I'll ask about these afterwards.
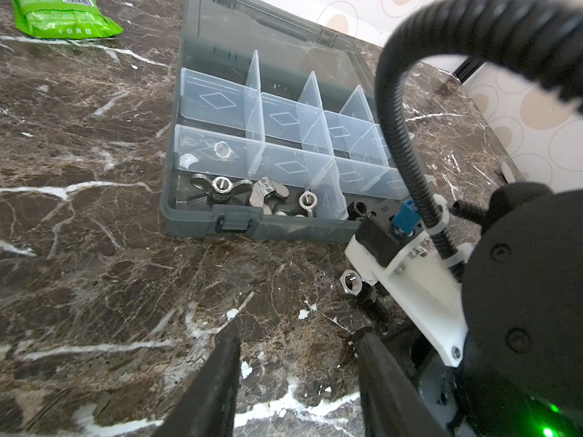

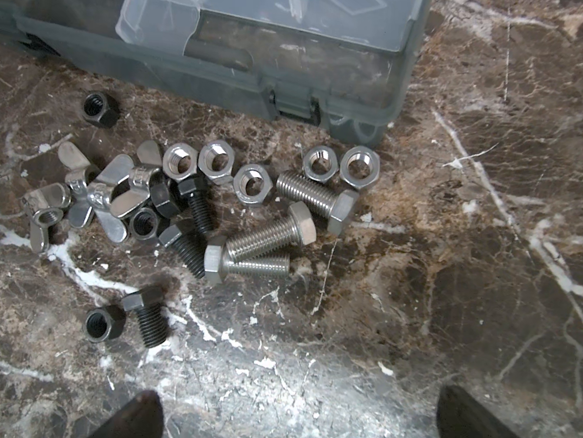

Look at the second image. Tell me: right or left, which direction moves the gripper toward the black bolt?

left

